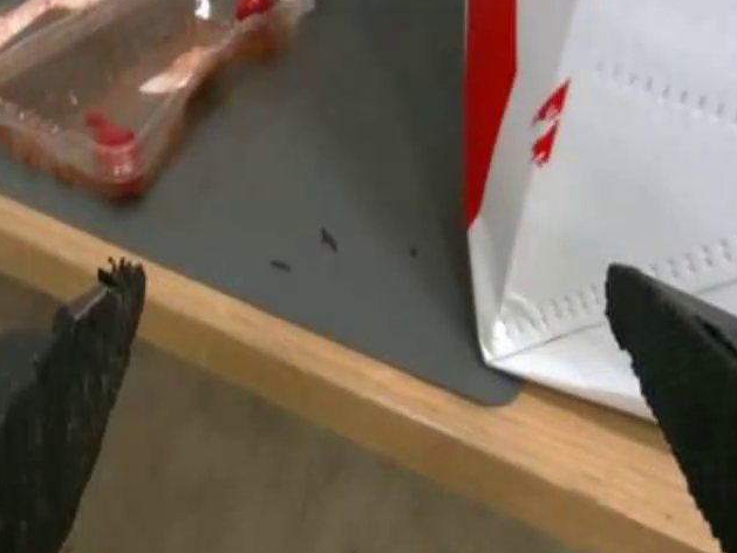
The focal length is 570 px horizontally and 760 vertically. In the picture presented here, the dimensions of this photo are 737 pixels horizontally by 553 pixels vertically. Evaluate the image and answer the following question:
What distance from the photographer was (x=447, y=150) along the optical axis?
0.340 metres

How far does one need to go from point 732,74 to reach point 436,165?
6.69 inches

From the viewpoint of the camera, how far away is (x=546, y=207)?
20.9 centimetres

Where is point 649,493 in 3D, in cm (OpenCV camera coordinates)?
(10.6, 6.2, 21.9)

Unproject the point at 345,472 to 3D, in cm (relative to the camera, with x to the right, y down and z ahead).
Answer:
(-4.7, 28.6, 109.5)

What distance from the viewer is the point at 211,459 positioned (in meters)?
1.082

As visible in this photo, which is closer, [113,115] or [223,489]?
[113,115]

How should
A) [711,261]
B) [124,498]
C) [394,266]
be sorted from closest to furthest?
[711,261] → [394,266] → [124,498]

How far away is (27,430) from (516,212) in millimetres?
178

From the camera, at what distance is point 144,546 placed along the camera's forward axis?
971mm

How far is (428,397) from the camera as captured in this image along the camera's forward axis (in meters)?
0.233

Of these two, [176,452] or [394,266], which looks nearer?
[394,266]

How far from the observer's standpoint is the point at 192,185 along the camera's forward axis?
0.292 m

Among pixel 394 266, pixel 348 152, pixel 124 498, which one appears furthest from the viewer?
pixel 124 498

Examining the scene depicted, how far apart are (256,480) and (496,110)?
94.5 centimetres

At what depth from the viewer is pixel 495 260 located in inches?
9.23

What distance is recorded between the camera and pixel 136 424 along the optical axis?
43.72 inches

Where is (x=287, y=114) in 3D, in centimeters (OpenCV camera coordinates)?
(-5.0, -7.3, 34.4)

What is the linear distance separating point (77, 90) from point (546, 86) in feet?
0.832

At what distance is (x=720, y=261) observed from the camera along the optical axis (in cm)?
19.3

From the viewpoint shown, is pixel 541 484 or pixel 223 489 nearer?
pixel 541 484

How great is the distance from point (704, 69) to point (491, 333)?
102 mm
